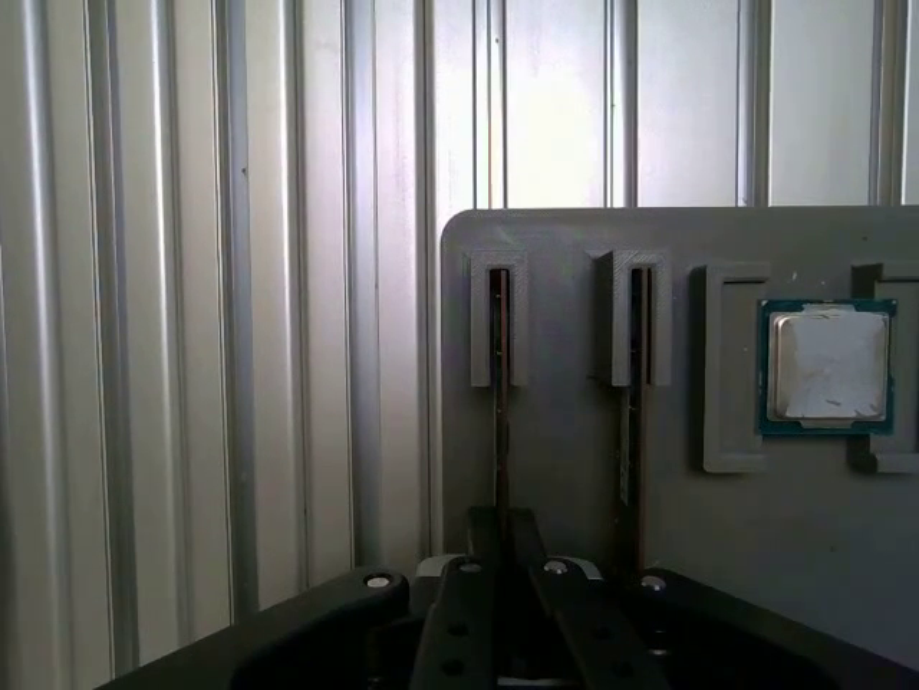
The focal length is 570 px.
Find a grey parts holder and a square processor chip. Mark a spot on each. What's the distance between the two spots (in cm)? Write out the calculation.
Grey parts holder: at (780, 521), depth ≈ 16.6 cm
Square processor chip: at (824, 365), depth ≈ 15.1 cm
Difference in the image plane ≈ 4.6 cm
Depth difference = 16.6 − 15.1 = 1.5 cm
Distance = √(difference in the image plane² + depth difference²) = √(4.6² + 1.5²) = 4.8 cm
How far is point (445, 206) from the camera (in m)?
0.17
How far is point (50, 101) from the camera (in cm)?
17.5
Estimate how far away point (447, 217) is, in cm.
17.1
